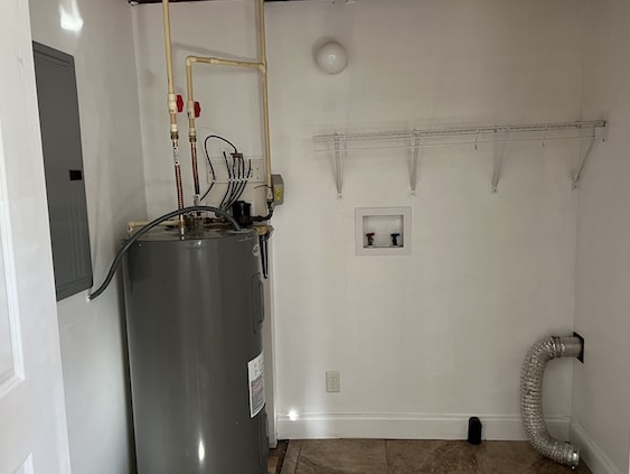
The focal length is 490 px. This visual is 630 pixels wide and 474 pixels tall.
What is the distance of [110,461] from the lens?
203 centimetres

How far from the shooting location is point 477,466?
2255mm

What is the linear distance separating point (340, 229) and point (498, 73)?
3.36 feet

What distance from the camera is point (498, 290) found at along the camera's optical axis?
2.39 m

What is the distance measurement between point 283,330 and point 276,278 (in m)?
0.27

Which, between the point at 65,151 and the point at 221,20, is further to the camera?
the point at 221,20

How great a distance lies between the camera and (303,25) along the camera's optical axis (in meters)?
2.29

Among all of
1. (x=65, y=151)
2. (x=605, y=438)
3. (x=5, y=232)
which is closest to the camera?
(x=5, y=232)

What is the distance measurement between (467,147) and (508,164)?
0.69 feet

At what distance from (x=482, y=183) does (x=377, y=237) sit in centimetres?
56

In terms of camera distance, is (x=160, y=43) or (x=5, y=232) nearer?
(x=5, y=232)

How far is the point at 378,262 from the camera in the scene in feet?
7.94

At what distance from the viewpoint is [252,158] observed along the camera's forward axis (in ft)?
7.79

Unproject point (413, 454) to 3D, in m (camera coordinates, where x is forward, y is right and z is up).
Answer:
(2.36, 0.47, -1.04)

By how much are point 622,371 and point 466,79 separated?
141 cm

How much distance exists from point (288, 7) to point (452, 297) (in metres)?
1.59

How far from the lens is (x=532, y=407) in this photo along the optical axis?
2294 millimetres

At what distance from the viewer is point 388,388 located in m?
2.49

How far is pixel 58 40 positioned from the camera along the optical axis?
170 cm

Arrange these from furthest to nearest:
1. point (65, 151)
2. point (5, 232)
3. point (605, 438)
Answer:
point (605, 438) > point (65, 151) > point (5, 232)

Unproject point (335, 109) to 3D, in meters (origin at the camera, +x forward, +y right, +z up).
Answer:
(2.34, 0.10, 0.61)

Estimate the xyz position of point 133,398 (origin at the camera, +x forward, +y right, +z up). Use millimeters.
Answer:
(1959, -719, -639)

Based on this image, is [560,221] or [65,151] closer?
[65,151]
